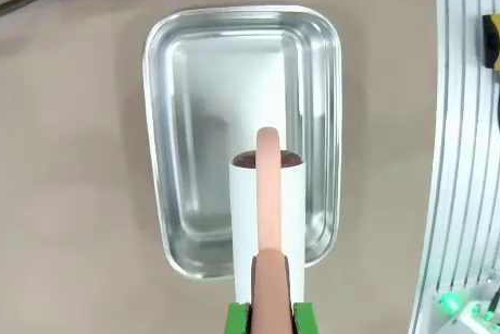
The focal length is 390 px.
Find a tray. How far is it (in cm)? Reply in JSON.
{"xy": [229, 71], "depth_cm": 28.5}
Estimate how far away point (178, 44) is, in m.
0.27
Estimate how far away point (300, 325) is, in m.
0.13
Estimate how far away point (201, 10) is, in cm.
21.6
